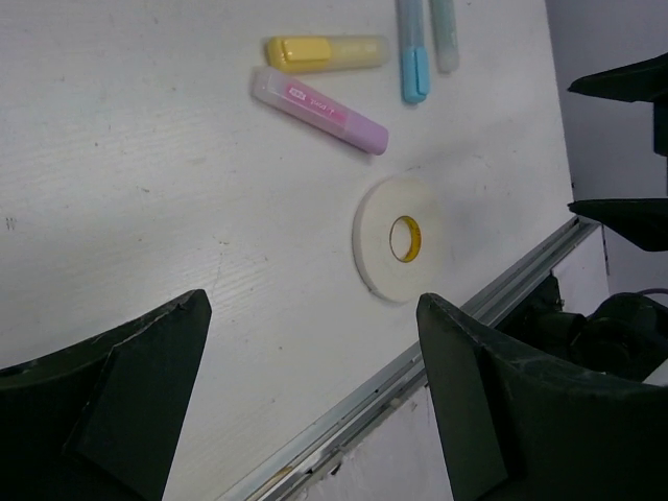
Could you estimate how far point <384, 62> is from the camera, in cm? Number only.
34.5

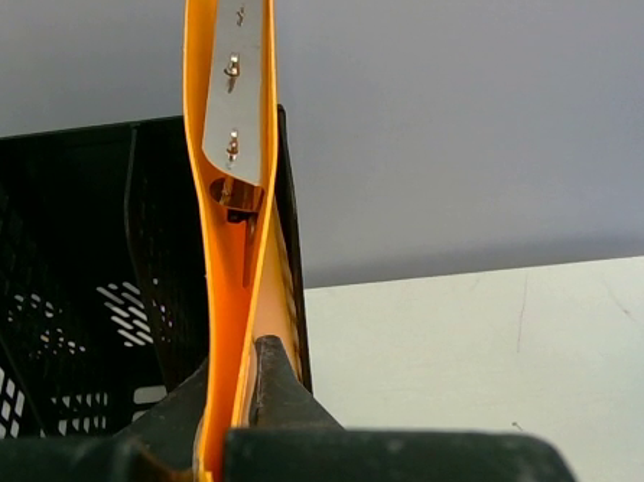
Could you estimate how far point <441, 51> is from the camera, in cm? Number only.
41.4

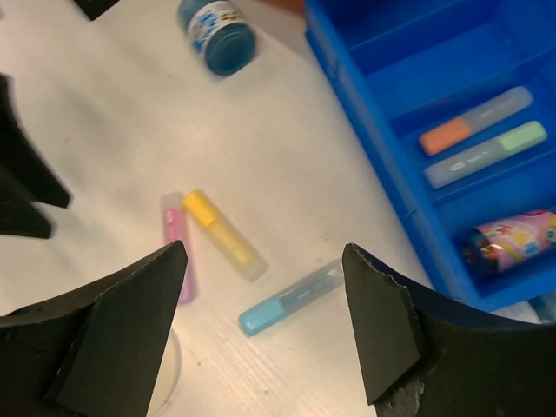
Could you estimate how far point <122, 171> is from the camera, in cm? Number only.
39.8

